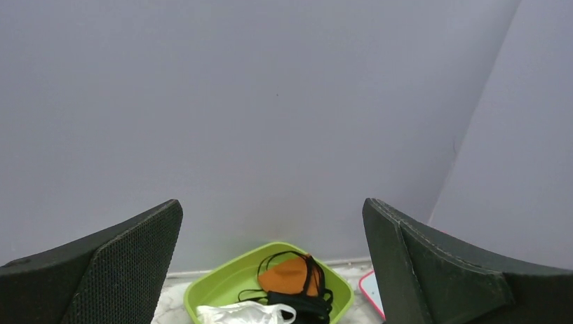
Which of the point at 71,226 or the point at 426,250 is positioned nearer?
the point at 426,250

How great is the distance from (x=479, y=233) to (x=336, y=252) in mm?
427

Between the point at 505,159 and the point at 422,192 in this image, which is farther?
the point at 422,192

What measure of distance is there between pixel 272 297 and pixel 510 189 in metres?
0.697

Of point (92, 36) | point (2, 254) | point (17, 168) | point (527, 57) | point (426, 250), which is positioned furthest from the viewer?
point (527, 57)

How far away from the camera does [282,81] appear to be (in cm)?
68.0

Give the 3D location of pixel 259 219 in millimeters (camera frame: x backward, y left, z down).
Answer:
(-814, 73, 155)

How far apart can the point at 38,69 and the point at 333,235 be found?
80.2 centimetres

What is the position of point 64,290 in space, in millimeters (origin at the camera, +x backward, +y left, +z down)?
(-69, 51, 30)

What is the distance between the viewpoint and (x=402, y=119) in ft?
2.739

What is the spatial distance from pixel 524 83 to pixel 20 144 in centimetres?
116.2

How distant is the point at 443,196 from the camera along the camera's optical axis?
100.6 centimetres

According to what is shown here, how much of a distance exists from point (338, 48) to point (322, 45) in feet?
0.138

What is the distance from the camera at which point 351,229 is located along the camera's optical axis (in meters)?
0.943

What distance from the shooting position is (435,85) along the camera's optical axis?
825 millimetres

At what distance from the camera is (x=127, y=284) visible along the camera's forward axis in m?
0.096

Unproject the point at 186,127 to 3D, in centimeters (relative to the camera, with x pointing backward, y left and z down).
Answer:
(-65.6, 21.5, -7.3)

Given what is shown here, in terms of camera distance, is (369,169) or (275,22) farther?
(369,169)

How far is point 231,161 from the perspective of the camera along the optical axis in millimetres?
720

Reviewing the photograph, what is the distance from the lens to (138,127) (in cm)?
62.4

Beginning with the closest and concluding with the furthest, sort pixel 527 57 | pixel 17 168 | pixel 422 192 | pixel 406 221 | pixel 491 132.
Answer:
pixel 406 221 < pixel 17 168 < pixel 527 57 < pixel 491 132 < pixel 422 192

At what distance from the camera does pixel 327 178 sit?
833 millimetres

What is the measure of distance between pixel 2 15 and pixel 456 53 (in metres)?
0.960
